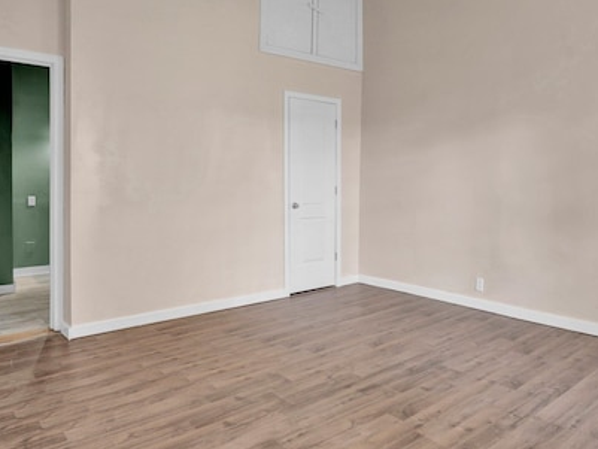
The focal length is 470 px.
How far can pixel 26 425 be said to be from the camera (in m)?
2.74

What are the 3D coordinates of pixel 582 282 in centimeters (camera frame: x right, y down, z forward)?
(242, 50, 375)

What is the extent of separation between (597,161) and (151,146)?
12.7ft

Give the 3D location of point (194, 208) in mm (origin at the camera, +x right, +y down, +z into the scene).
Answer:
(-969, -166, 4693)

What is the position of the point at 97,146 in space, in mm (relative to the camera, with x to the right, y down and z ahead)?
(-1636, -653, 4154)

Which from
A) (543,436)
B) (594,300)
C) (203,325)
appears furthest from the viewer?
(203,325)

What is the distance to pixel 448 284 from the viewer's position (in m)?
4.91

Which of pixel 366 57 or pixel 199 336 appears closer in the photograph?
pixel 199 336

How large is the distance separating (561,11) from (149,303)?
176 inches

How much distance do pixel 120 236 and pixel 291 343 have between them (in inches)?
69.3

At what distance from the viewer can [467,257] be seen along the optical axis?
4.69 m

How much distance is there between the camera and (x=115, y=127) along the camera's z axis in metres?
4.22

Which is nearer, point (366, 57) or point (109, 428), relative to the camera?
point (109, 428)

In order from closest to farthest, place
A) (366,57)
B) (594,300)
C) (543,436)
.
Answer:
(543,436)
(594,300)
(366,57)

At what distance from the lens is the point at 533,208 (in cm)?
406

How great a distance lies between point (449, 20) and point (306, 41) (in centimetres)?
161

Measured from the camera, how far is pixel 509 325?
4048mm

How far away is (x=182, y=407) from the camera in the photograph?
285 cm

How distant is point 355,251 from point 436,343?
2395 mm

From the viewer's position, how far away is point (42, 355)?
149 inches

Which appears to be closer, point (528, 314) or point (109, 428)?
point (109, 428)

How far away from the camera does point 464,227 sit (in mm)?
4699

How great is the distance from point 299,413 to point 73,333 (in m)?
2.29
